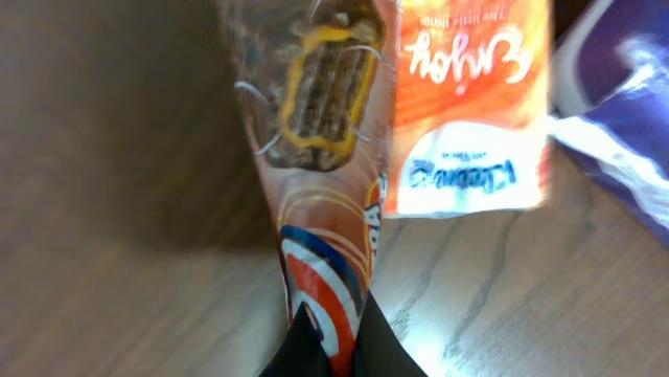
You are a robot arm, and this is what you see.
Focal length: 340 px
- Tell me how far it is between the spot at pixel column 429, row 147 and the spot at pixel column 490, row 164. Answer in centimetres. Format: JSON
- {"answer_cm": 2.2}
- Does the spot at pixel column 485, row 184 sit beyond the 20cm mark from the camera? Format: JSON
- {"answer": false}
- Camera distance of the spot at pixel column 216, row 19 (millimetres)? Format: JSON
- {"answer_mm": 107}
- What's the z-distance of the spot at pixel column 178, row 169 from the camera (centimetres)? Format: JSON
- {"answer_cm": 11.3}
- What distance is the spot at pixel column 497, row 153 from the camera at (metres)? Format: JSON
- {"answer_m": 0.105}
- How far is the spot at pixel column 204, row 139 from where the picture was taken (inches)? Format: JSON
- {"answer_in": 4.4}
